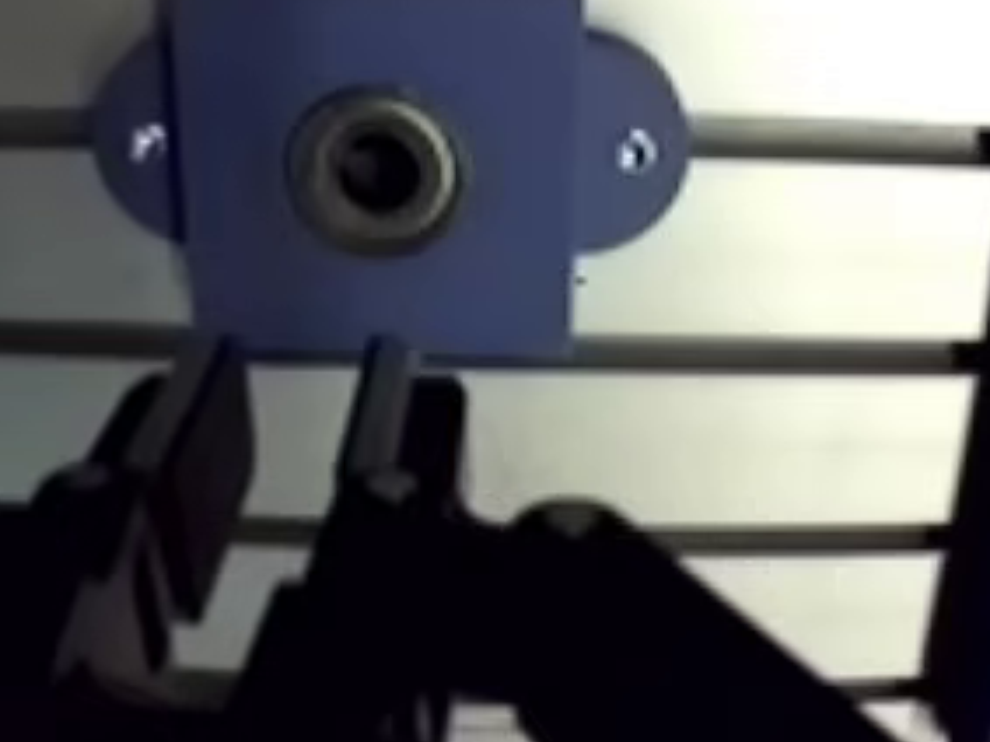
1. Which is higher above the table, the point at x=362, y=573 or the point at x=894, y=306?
It's the point at x=362, y=573.
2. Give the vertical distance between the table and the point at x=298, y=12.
Its height is 0.023 m.
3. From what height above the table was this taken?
The camera is at 0.256 m.
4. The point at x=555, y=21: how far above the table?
Its height is 0.023 m.
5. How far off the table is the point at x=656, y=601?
It's 0.161 m up.
